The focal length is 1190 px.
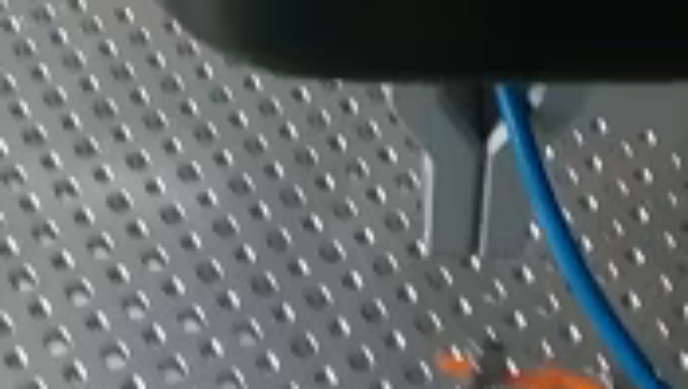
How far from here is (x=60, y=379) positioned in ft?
1.301

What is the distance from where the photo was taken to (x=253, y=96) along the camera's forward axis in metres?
0.473

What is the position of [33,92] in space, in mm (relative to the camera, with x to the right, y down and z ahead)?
(-120, -40, 465)

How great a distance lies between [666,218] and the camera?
45.6 cm

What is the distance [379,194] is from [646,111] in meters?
0.121

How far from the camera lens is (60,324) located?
0.409 metres

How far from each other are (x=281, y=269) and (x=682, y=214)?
0.515ft

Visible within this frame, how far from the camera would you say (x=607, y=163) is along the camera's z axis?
46.9 cm

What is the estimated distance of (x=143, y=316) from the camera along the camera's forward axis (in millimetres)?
413

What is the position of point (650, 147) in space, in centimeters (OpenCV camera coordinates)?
(12.3, -1.9, 47.6)

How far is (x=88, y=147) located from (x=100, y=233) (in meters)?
0.041

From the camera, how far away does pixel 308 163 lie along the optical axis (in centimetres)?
46.0

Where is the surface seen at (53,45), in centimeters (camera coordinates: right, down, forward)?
(-11.6, -6.0, 48.0)

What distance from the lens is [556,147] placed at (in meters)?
0.472

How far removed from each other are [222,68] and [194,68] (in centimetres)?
1.1

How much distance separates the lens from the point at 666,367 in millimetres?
418

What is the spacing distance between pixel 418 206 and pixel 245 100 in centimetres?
8.2

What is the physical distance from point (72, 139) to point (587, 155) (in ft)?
0.655
